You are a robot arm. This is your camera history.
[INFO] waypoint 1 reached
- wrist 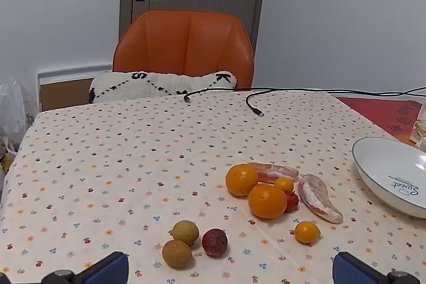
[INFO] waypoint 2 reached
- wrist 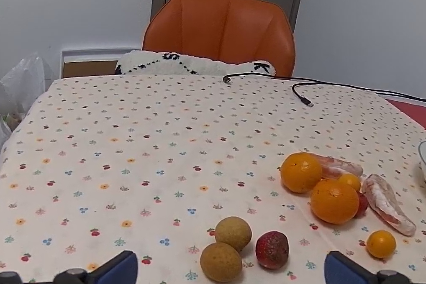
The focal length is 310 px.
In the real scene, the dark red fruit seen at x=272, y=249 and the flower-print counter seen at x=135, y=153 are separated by 7 inches, point to point.
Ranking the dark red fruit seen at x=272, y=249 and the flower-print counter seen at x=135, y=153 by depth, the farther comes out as the flower-print counter.
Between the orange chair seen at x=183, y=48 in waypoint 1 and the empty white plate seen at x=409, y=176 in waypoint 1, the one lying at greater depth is the orange chair.
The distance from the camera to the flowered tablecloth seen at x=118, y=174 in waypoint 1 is 15 inches.
